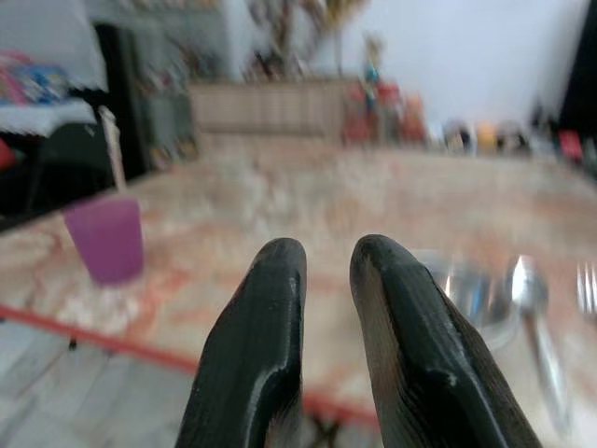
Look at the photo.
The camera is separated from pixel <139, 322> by 0.369 m.
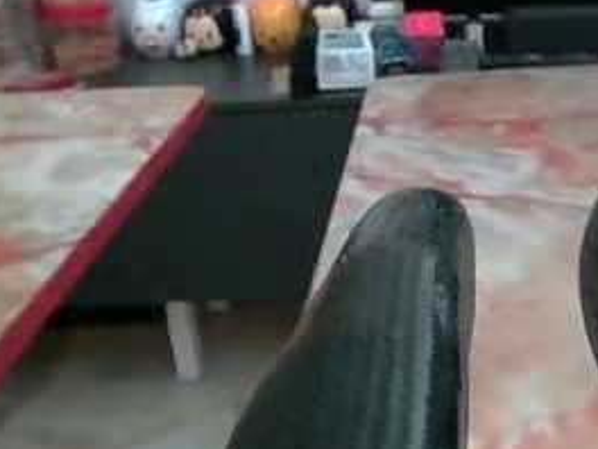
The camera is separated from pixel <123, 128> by 0.812 m.
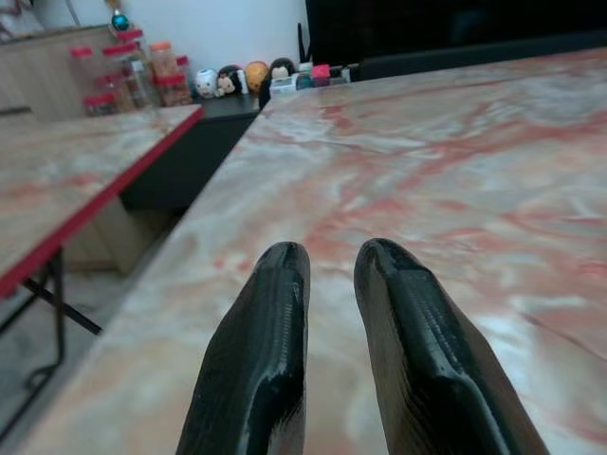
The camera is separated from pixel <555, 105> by 0.474 m.
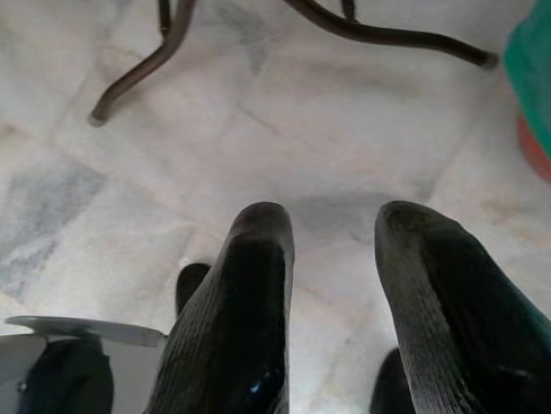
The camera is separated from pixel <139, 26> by 0.795 m.
